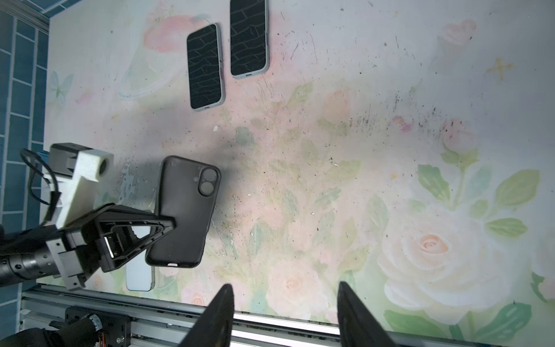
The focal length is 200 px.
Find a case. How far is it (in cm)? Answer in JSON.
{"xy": [183, 216], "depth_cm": 26.7}
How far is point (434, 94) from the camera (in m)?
0.266
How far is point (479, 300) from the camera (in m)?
0.238
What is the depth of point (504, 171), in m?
0.239
